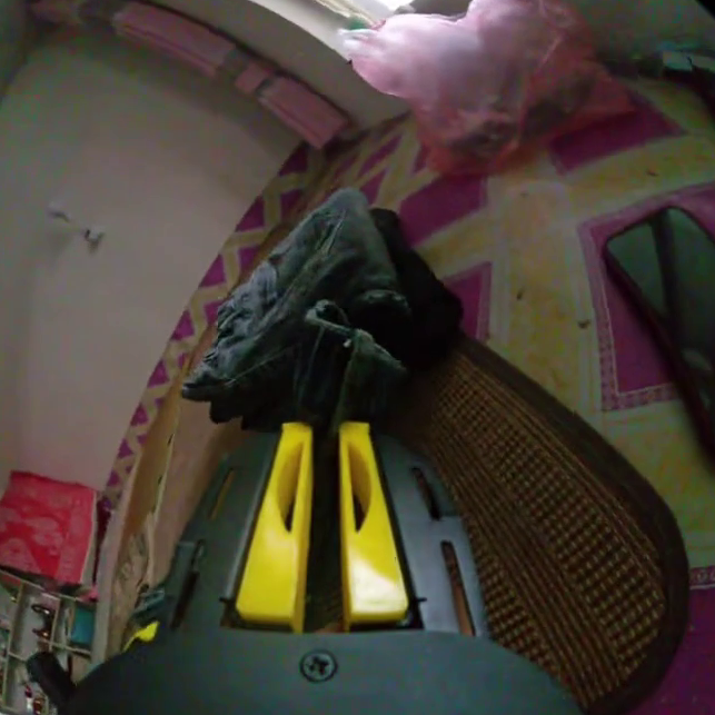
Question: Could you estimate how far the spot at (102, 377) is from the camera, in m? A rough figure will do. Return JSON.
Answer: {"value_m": 2.60}

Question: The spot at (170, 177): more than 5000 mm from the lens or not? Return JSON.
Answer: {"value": false}

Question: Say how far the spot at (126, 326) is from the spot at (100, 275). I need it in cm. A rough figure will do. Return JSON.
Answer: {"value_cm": 56}

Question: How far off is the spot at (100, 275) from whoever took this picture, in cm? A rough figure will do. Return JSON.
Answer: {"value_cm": 220}

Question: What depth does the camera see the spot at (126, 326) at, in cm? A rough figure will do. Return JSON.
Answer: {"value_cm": 251}

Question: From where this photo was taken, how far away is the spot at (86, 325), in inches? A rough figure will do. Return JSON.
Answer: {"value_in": 91}

